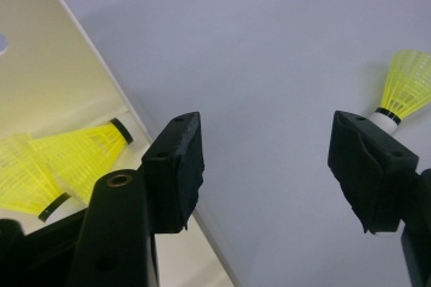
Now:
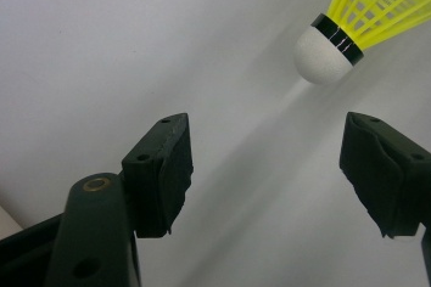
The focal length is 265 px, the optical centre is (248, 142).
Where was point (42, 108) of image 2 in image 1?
[216, 142]
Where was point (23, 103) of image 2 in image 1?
[207, 137]
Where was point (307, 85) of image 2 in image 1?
hidden
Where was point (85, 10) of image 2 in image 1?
[249, 91]
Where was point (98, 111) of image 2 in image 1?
[247, 150]
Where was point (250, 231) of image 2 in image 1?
[321, 237]
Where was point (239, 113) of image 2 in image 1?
[325, 167]
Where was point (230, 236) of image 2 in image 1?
[310, 238]
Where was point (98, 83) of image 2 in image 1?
[249, 134]
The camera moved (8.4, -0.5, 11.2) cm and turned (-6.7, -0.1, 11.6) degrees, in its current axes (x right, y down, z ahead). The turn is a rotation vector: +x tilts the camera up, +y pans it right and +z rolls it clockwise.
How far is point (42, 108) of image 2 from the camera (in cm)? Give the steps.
In image 1: (216, 142)
Lens distortion: small
With the camera's turn undone = (216, 142) rotated by (6.7, 0.1, -11.6) degrees = (214, 118)
Shift in x = 214 - 42 = 172 px
Pixels from centre = 214 - 248 = -34 px
Depth = (focal length * move right - pixels from centre * move ahead) / shift = (265 * 8.4 - (-34) * 11.2) / 172 = (2226 - (-380.8)) / 172 = 2606.8 / 172 = 15.2 cm
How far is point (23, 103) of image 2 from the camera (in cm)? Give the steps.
In image 1: (207, 137)
Lens distortion: small
With the camera's turn undone = (207, 137) rotated by (6.7, 0.1, -11.6) degrees = (204, 114)
Shift in x = 204 - 23 = 181 px
Pixels from centre = 204 - 248 = -44 px
Depth = (focal length * move right - pixels from centre * move ahead) / shift = (265 * 8.4 - (-44) * 11.2) / 181 = (2226 - (-492.8)) / 181 = 2718.8 / 181 = 15.0 cm
